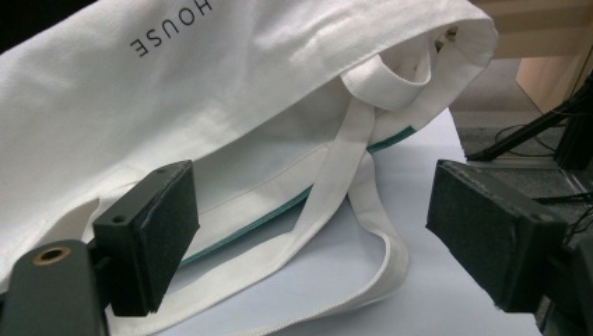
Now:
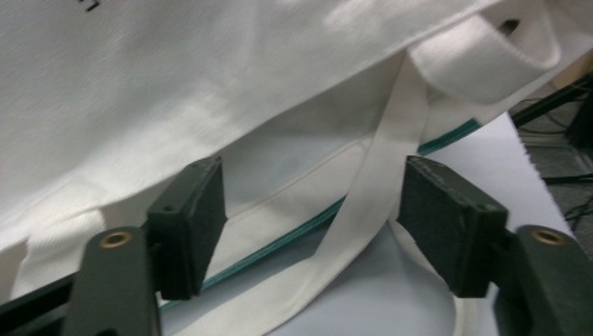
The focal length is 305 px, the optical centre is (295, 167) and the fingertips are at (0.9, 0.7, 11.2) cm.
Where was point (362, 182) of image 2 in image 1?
[325, 172]
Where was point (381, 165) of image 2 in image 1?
[339, 160]
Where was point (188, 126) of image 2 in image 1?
[200, 131]
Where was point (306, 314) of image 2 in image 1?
[285, 270]
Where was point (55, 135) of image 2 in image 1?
[112, 135]
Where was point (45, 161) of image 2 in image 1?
[104, 153]
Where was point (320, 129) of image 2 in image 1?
[297, 136]
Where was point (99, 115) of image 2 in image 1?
[141, 123]
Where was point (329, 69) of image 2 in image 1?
[294, 89]
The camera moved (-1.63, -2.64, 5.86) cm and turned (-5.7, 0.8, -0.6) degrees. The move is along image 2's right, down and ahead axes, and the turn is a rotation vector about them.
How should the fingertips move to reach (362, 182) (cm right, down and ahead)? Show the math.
Same point in image 1: (325, 172)
Lens distortion: small
Corrected for the turn = (325, 172) rotated by (5.7, -0.8, 0.6) degrees = (321, 142)
Shift in x = 321 − 362 = -41 px
Pixels from centre = 321 − 295 = 26 px
Depth = (focal length × move right − pixels from centre × move ahead) ÷ shift = (305 × (-1.63) − 26 × 5.86) ÷ (-41) = (-497.15 − 152.36) ÷ (-41) = -649.51 ÷ (-41) = 15.8 cm
Right of the camera = (x − centre x) × depth ÷ focal length = (362 − 295) × 15.8 ÷ 305 = 3.5 cm
Down from the camera = (y − centre y) × depth ÷ focal length = (182 − 167) × 15.8 ÷ 305 = 0.8 cm
From the fingertips = (right, down, depth) − fingertips = (3.5, 0.8, 15.8) − (0.9, 0.7, 11.2) = (2.6, 0.1, 4.6) cm
If I closed now, would that point be between the fingertips? no
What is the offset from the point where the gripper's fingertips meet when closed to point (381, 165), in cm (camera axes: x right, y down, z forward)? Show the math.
Same point in image 1: (339, 160)
Lens distortion: small
Corrected for the turn = (339, 160) rotated by (5.7, -0.8, 0.6) degrees = (335, 130)
Shift in x = 335 − 381 = -46 px
Pixels from centre = 335 − 295 = 40 px
Depth = (focal length × move right − pixels from centre × move ahead) ÷ shift = (305 × (-1.63) − 40 × 5.86) ÷ (-46) = (-497.15 − 234.4) ÷ (-46) = -731.55 ÷ (-46) = 15.9 cm
Right of the camera = (x − centre x) × depth ÷ focal length = (381 − 295) × 15.9 ÷ 305 = 4.5 cm
Down from the camera = (y − centre y) × depth ÷ focal length = (165 − 167) × 15.9 ÷ 305 = -0.1 cm
From the fingertips = (right, down, depth) − fingertips = (4.5, -0.1, 15.9) − (0.9, 0.7, 11.2) = (3.6, -0.8, 4.7) cm
If I closed now, would that point be between the fingertips? no
